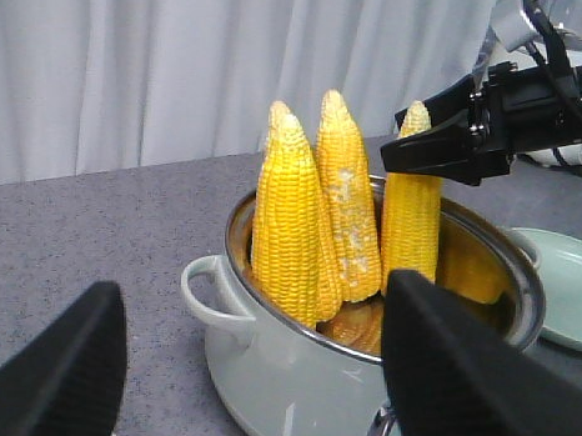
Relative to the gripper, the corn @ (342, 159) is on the right.
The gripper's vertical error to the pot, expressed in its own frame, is 21.0 cm down.
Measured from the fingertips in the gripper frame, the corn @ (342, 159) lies 8.4 cm right, 11.8 cm down and 38.4 cm forward.
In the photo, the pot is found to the right of the gripper.
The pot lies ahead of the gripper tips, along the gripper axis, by 21.0 cm.
